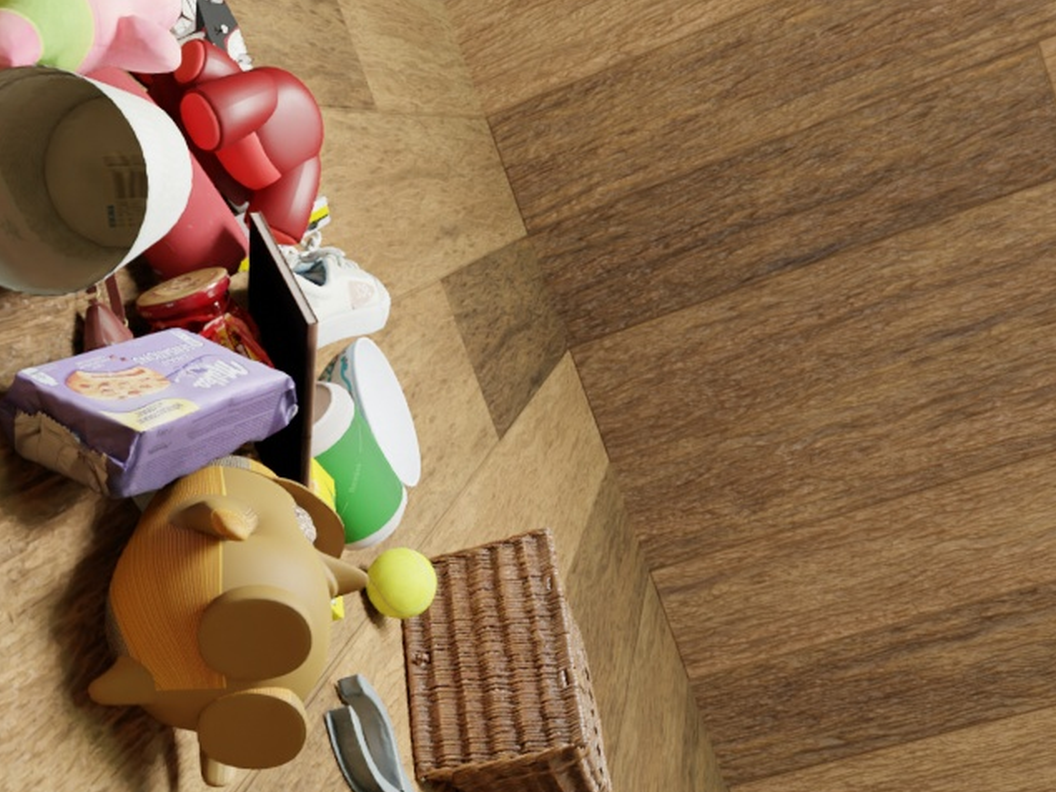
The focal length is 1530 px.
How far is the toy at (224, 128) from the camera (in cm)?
121.5
